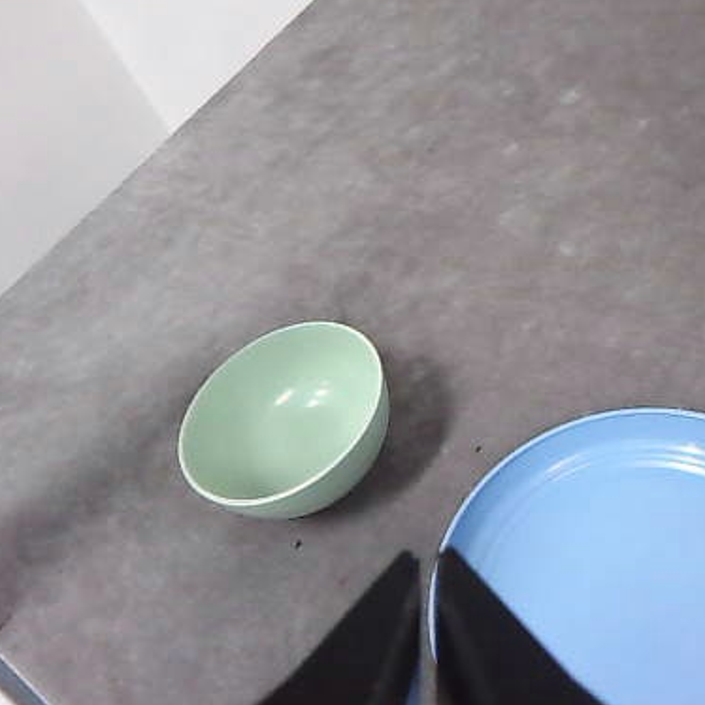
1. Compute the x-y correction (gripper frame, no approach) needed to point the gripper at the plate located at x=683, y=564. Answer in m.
0.126 m to the right, 0.165 m down
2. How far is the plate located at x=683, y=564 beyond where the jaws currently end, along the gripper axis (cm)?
about 25.0 cm
